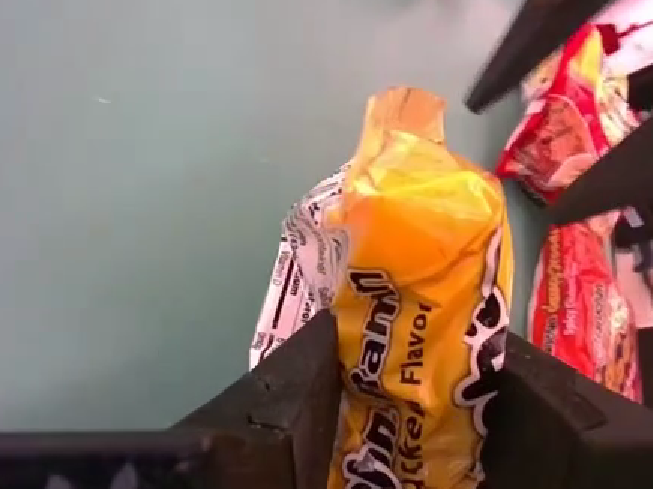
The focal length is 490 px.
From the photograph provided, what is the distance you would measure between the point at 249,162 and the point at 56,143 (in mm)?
55

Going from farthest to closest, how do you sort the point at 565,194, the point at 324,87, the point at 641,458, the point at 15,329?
the point at 324,87 > the point at 565,194 > the point at 15,329 > the point at 641,458

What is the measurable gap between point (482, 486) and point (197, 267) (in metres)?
0.089

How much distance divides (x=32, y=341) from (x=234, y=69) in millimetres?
103

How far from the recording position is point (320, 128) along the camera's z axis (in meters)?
0.185

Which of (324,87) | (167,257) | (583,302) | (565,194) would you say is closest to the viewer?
(167,257)

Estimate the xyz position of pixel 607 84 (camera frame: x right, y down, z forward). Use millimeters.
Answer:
(178, -102, 297)

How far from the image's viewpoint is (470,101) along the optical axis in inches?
5.83

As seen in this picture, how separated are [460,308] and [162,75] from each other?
0.113 meters

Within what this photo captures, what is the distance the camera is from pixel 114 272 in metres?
0.120

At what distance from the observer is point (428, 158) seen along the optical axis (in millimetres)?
86

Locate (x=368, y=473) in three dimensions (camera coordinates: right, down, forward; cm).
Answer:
(0.8, 4.1, 8.7)

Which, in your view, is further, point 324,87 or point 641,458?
point 324,87

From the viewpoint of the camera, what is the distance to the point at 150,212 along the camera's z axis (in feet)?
0.429

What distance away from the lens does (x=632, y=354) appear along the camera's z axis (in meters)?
0.267

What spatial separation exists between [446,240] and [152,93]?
0.103 metres

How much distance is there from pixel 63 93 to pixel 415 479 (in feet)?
0.391

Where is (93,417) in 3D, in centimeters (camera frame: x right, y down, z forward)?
(-5.1, 3.8, 10.9)

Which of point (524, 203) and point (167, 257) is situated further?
point (524, 203)

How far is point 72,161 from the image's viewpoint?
120 millimetres

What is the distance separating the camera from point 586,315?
0.240 meters

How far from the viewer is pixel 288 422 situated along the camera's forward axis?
0.199 feet

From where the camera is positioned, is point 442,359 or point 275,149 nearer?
point 442,359
